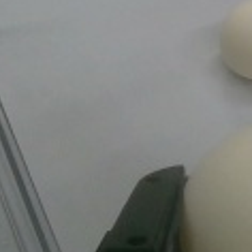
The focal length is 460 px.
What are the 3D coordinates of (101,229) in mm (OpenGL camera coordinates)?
(-9, -42, -188)

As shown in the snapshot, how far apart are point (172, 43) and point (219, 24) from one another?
1.28 inches

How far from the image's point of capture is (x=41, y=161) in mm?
209

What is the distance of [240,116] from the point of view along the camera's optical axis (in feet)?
0.737

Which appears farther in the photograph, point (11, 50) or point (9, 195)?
point (11, 50)

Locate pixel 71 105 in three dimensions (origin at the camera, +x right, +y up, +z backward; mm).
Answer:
(-24, 9, -228)

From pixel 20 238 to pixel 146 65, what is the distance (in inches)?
4.20

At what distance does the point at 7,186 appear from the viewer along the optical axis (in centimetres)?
20.1

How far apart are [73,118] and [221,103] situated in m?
0.071

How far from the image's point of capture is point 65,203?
0.196 metres

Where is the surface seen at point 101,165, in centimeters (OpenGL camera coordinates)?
(-1.0, -1.7, -20.8)

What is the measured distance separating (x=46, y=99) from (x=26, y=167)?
38mm

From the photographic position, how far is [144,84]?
0.237 meters

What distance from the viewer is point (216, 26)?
0.263m

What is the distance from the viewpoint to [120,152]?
212 millimetres

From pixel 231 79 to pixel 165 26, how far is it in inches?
1.96

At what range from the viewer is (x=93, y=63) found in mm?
244

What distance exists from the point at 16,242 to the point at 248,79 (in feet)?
0.449

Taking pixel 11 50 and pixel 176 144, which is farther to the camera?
pixel 11 50

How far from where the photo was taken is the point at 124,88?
0.770ft
